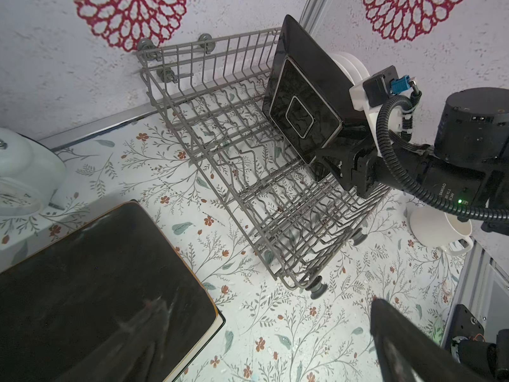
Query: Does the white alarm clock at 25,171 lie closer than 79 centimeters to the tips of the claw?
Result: Yep.
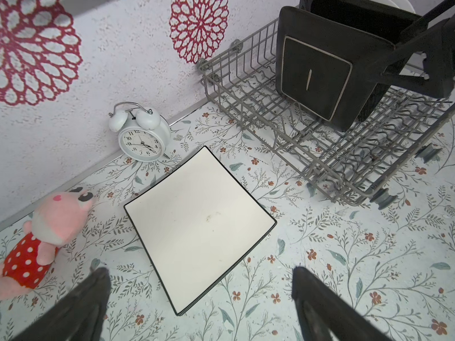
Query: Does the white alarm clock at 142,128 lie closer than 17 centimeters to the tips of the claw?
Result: Nope.
